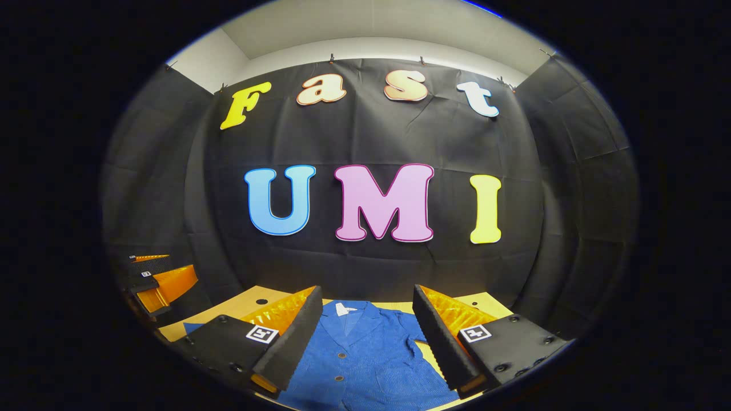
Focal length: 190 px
In camera coordinates, the surface at [360, 199] has a depth of 65.8cm.
Seen from the camera, the table located at [251, 299] lies at a depth of 59.7cm.
The distance from the camera to the surface at [286, 129] is 69.5cm.
The distance between the camera and the surface at [362, 331] comes out to 46.4cm.
The camera depth at the surface at [269, 268] is 71.6cm.
Judging by eye, the surface at [463, 212] is 63.3cm from the camera.
